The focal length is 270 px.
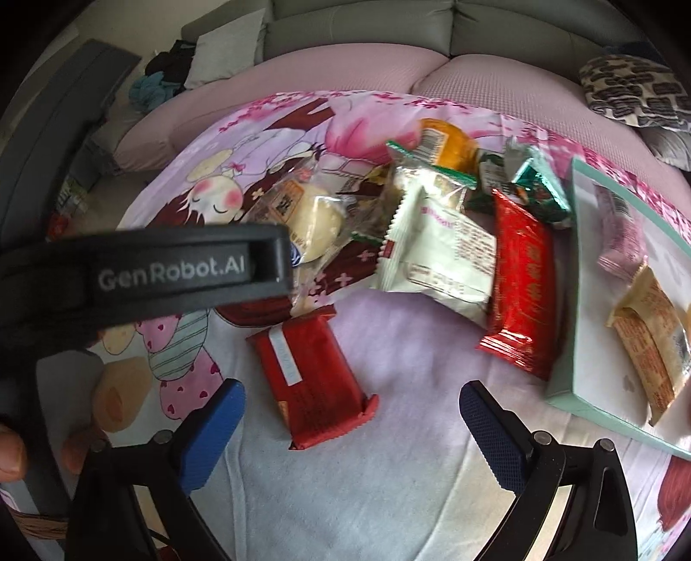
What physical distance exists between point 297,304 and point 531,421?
0.164 metres

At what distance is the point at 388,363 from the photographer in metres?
0.147

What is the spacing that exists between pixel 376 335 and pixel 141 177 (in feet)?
5.745

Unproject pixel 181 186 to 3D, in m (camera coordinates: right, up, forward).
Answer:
(-0.214, 0.150, 0.261)

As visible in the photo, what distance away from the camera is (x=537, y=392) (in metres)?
0.122

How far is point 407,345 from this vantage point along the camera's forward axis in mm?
150

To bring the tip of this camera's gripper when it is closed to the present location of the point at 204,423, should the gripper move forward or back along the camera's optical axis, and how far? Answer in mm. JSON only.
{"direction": "back", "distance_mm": 56}

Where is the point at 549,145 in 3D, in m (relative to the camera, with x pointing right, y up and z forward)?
(0.245, 0.196, 0.212)

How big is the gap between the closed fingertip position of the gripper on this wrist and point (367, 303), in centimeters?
5.2

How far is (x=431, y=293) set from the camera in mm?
124

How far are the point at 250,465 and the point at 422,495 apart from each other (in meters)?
0.100

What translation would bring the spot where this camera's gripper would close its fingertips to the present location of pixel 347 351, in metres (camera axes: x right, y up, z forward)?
(-0.003, 0.009, 0.025)

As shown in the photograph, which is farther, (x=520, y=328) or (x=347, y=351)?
(x=347, y=351)

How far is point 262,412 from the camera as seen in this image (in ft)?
0.474

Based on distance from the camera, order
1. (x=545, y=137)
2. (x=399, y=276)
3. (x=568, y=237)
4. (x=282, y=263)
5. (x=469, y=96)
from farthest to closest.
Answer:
(x=469, y=96) > (x=545, y=137) > (x=568, y=237) > (x=399, y=276) > (x=282, y=263)

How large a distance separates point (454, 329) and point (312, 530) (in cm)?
14.5

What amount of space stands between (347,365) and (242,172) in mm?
236

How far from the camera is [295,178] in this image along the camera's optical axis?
16.4 centimetres

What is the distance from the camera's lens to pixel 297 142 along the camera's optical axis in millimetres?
250

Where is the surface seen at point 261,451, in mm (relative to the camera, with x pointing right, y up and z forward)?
(-52, -86, 133)

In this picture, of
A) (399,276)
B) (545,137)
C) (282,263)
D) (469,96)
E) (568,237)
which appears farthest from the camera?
(469,96)

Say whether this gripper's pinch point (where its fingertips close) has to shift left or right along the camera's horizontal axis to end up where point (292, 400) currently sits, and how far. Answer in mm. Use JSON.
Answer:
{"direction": "left", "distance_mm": 30}

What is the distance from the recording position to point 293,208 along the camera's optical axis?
15.4cm

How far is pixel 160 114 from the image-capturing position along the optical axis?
67.5 centimetres

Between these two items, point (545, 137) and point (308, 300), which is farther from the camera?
point (545, 137)

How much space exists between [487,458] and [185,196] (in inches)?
13.77

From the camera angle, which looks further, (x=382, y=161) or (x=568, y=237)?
(x=382, y=161)
